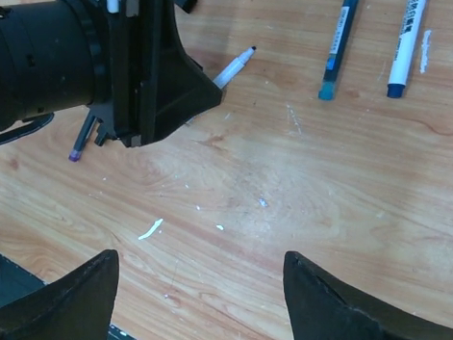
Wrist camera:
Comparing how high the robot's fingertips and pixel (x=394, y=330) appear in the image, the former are higher.
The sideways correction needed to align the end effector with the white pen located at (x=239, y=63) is 3.4 cm to the right.
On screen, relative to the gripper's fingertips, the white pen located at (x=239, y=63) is higher.
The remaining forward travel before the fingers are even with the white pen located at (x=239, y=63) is 19.5 cm.
